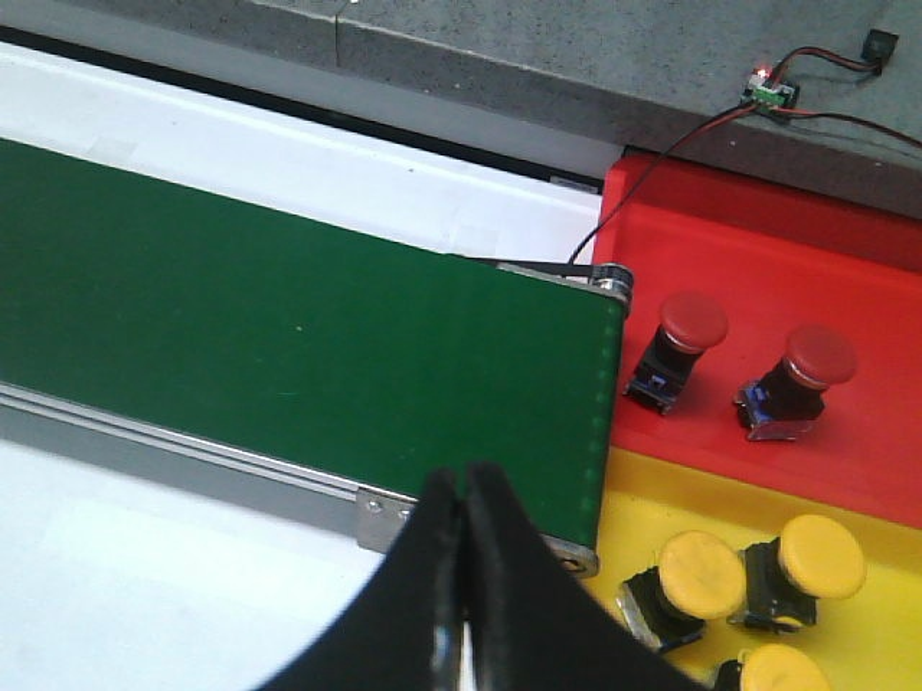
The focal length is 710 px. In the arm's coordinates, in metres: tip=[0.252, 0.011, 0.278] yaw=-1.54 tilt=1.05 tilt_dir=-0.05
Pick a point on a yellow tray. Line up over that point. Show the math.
Yellow tray: pixel (633, 506)
Where the gripper would land: below the picture
Gap right in the picture ≈ 0.124 m
Gap up in the picture ≈ 0.128 m
Picture right, in the arm's axes = (cos(yaw), sin(yaw)) = (cos(-1.54), sin(-1.54)) = (0.031, -1.000)
Picture up, in the arm's axes = (-sin(yaw), cos(yaw)) = (1.000, 0.031)
Move = gap right × picture right + gap up × picture up = 0.124 × (0.031, -1.000) + 0.128 × (1.000, 0.031) = (0.132, -0.120) m
Goal = tip + move = (0.252, 0.011) + (0.132, -0.120) = (0.384, -0.109) m
Length of the move = √(0.132² + (-0.120)²) = 0.178 m
Lined up to begin with (within 0.02 m)? 0.178 ≥ 0.02, so no
